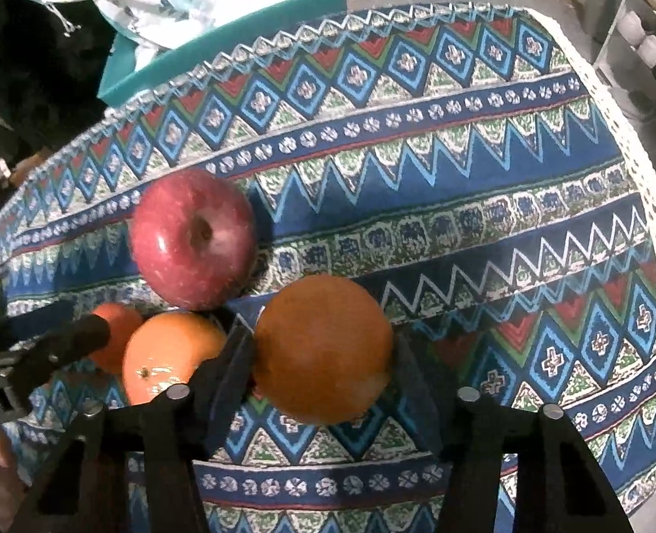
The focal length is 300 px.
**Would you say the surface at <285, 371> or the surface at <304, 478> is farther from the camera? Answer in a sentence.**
That's the surface at <304, 478>.

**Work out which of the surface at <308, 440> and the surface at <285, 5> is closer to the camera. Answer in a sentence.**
The surface at <308, 440> sits closer.

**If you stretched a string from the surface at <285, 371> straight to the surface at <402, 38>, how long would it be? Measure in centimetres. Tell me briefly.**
approx 22.0 cm

